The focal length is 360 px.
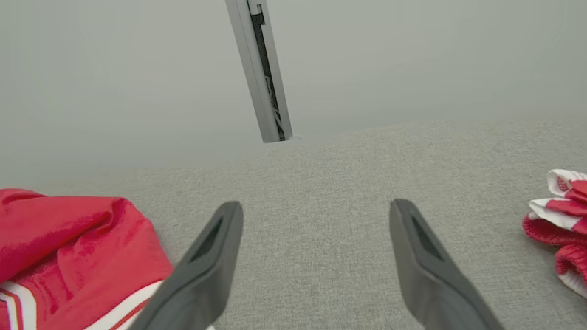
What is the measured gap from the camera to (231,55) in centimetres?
69.9

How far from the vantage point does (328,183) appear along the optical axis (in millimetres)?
344

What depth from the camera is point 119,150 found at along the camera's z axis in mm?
791

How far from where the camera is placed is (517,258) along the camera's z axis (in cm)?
22.6

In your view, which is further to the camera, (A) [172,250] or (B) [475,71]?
(B) [475,71]

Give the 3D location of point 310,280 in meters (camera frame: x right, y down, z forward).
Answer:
(0.011, 0.077, 0.239)

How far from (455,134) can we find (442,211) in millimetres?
160

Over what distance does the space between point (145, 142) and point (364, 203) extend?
0.61m

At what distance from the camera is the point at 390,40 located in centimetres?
68.1

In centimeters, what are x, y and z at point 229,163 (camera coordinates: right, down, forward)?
(-7.5, -0.1, 42.6)

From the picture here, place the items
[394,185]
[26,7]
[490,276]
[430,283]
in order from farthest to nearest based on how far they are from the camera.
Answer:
[26,7] > [394,185] > [490,276] > [430,283]

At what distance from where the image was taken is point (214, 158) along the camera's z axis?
45.2cm

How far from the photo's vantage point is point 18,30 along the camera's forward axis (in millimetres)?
679

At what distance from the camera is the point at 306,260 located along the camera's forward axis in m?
0.26

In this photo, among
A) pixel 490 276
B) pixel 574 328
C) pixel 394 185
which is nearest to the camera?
pixel 574 328

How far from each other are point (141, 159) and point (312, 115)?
0.38 meters

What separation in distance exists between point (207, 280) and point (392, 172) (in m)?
0.29

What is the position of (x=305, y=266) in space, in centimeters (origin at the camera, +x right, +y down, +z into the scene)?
(0.8, 7.0, 25.0)

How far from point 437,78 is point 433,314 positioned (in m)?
0.72

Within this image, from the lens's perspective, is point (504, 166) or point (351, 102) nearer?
point (504, 166)

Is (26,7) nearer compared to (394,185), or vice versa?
(394,185)

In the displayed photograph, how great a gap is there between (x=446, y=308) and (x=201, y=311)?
0.05 meters

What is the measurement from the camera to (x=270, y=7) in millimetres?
665
